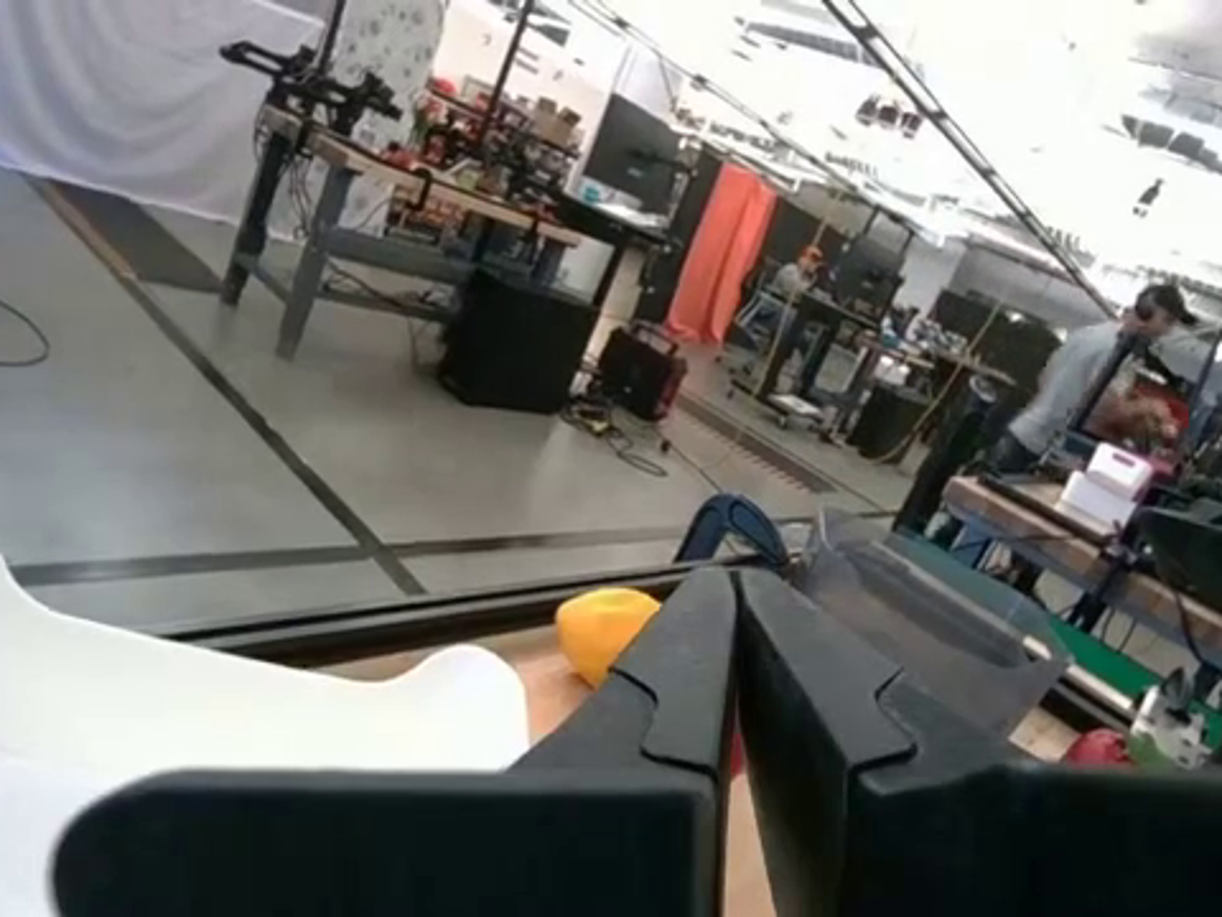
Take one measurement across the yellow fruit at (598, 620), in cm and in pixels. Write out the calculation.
Physical size ~ 4.7 cm
Edges: (569, 658), (624, 588)
Apparent size = sqrt((624 - 569)**2 + (658 - 588)**2) = 89 px
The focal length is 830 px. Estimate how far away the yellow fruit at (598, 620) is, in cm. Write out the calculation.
Distance from the camera = focal length * physical size / apparent size = 830 * 4.7 / 89 = 43.8 cm
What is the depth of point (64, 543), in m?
1.743
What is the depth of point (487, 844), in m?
0.035
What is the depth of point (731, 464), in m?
4.509
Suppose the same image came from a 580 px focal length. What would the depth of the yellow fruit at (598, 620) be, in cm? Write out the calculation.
Distance from the camera = focal length * physical size / apparent size = 580 * 4.7 / 89 = 30.6 cm
